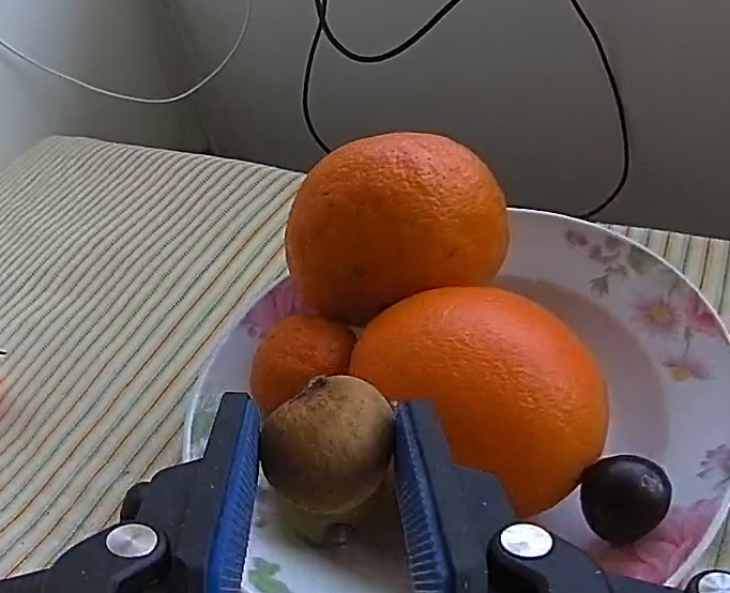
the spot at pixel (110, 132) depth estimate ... 571mm
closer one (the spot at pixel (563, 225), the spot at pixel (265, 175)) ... The spot at pixel (563, 225)
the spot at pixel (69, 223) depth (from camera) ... 381mm
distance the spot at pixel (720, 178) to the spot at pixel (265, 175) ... 324mm
